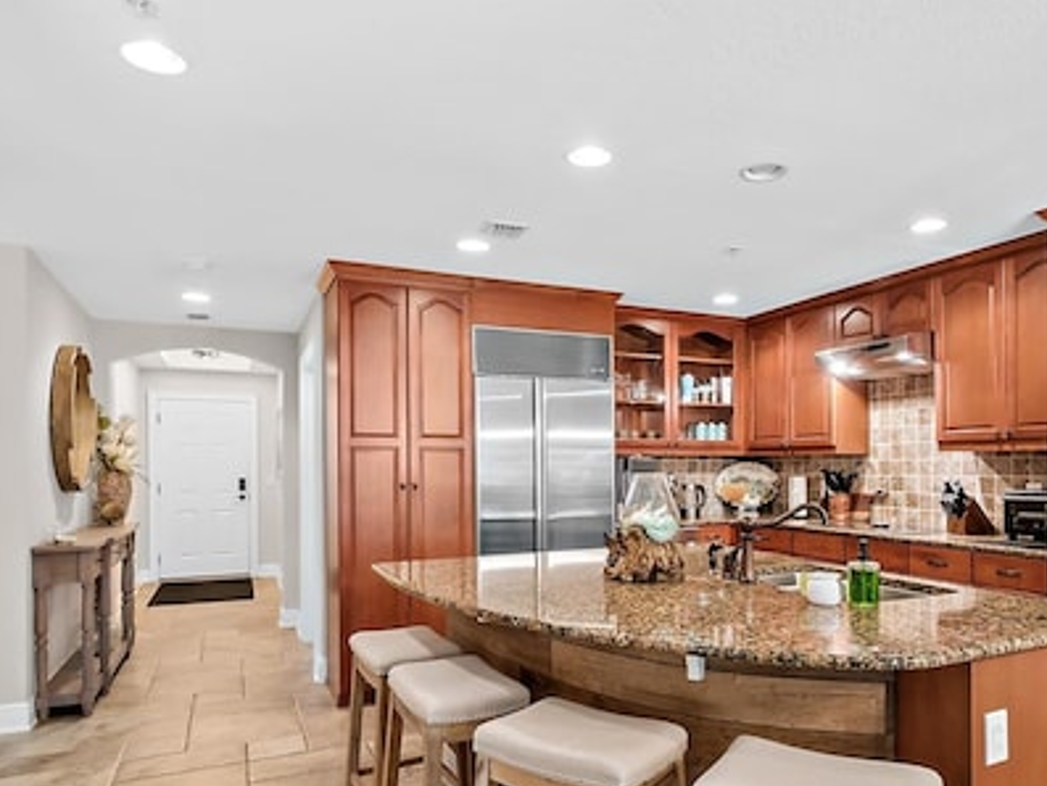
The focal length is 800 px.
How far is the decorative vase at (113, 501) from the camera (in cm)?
559.0
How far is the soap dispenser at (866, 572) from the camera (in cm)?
216.6
